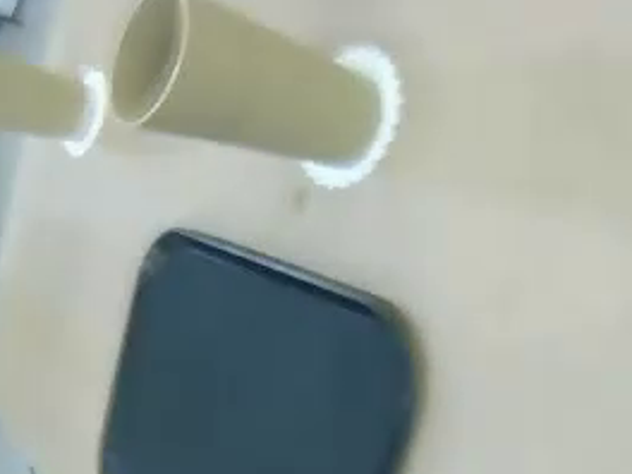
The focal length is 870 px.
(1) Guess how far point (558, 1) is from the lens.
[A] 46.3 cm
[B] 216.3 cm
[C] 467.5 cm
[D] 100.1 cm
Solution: A
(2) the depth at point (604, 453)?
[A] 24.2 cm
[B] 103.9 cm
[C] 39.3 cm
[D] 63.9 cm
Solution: C
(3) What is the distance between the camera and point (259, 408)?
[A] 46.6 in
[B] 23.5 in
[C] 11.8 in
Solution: B
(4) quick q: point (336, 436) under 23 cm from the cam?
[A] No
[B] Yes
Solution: A
